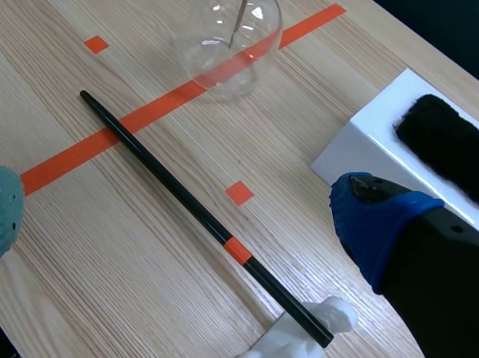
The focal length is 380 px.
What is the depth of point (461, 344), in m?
0.07
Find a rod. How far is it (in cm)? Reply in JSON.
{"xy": [308, 322], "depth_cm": 26.3}
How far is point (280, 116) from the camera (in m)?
0.40
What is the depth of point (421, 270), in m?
0.08
